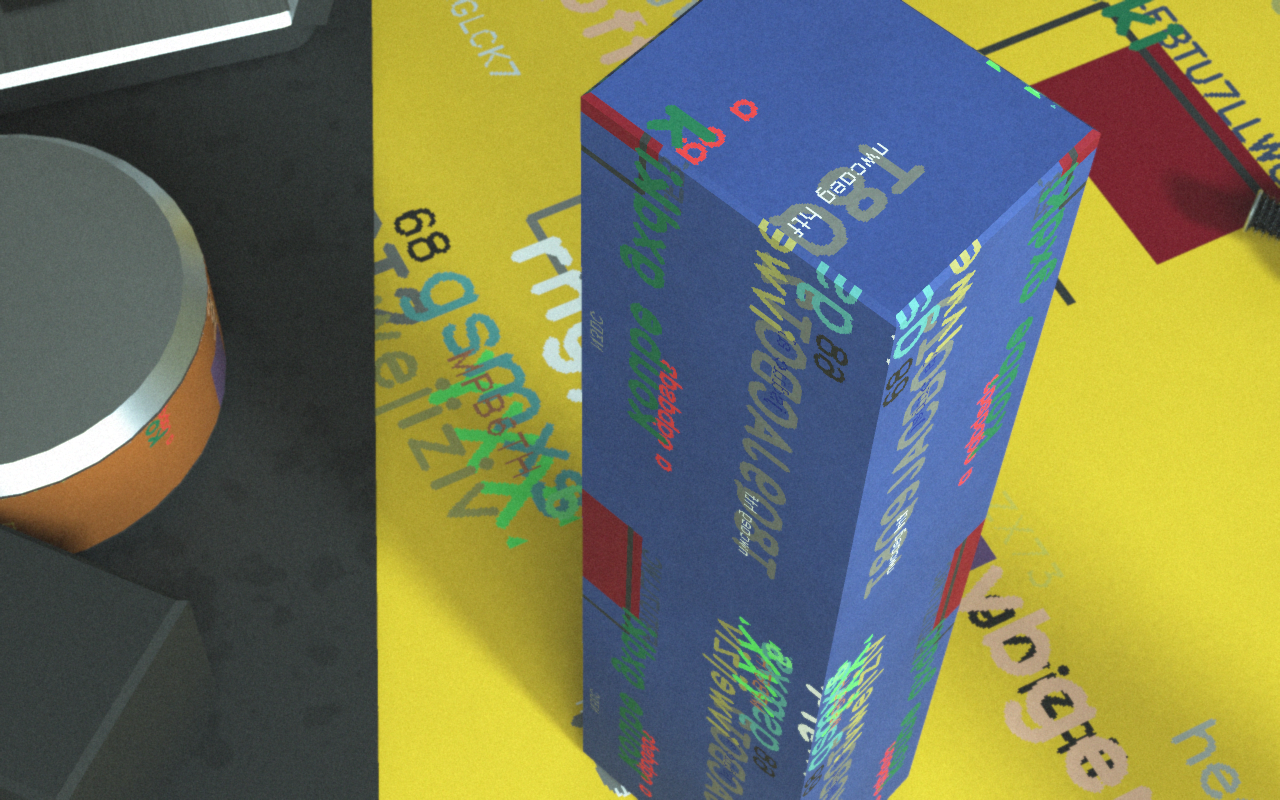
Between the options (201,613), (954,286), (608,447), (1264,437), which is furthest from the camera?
(1264,437)

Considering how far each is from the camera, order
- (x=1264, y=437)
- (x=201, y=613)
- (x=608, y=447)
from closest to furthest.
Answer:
(x=608, y=447)
(x=201, y=613)
(x=1264, y=437)

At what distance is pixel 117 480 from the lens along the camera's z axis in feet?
1.39

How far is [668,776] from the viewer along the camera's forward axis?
0.40 m

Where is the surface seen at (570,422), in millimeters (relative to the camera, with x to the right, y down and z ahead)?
(-14, 5, 460)

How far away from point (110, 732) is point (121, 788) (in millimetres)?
18

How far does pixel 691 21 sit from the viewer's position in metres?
0.27

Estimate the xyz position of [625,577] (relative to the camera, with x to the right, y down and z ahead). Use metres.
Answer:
(-0.002, 0.027, 0.350)

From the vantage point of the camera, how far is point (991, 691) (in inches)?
16.91

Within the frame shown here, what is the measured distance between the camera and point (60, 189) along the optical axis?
0.44 meters

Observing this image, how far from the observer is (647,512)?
32.7cm

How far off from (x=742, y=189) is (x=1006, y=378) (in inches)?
2.32

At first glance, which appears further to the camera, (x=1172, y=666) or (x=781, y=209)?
(x=1172, y=666)

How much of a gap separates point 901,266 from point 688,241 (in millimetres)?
29

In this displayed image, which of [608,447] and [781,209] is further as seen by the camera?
[608,447]

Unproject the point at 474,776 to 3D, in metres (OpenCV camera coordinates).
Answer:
(-0.031, 0.069, 0.418)

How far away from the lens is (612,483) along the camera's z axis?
33.0 centimetres

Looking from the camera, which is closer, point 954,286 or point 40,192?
point 954,286

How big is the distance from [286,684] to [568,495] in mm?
67

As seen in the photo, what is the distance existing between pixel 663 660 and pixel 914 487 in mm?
80

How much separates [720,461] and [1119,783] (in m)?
0.16

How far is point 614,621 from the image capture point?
1.198 ft

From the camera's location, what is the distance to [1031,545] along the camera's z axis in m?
0.45
